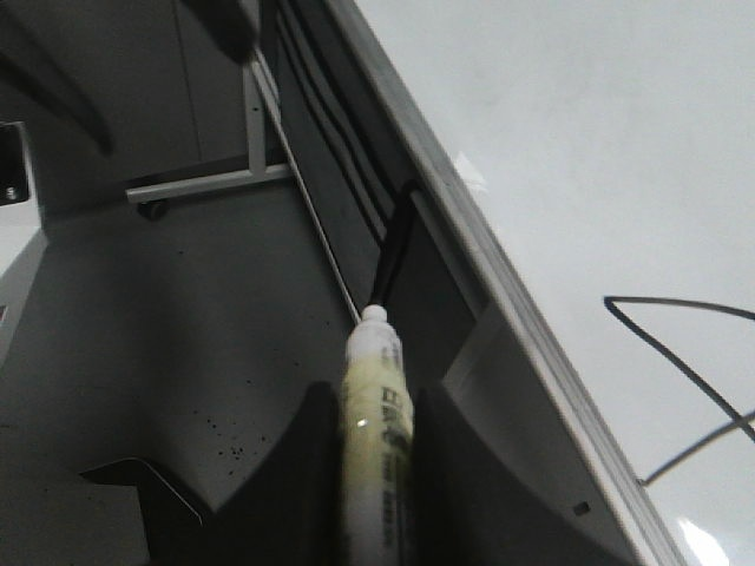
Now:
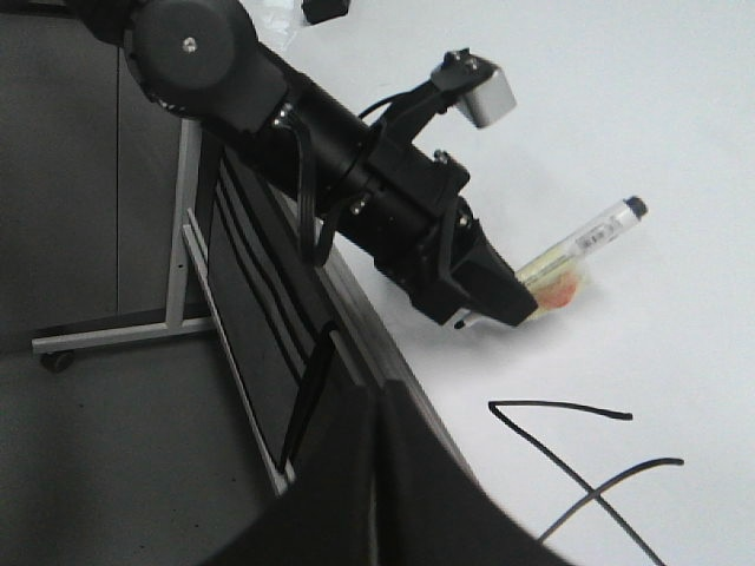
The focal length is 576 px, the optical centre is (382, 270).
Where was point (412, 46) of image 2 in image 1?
out of view
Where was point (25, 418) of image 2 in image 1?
[131, 264]
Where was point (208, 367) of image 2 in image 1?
[294, 214]
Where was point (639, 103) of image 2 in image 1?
out of view
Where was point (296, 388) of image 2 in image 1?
[378, 250]
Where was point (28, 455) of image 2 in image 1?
[139, 299]
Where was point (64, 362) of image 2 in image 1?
[159, 211]
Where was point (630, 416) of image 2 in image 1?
out of view
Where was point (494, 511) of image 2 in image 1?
on the gripper
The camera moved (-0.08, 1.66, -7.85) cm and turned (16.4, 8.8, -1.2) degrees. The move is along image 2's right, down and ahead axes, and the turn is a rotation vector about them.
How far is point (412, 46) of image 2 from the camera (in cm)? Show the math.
In image 1: out of view, so can't triangulate
Estimated depth ≈ 59.0 cm
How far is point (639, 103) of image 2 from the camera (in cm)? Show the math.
In image 1: out of view, so can't triangulate
Estimated depth ≈ 44.1 cm
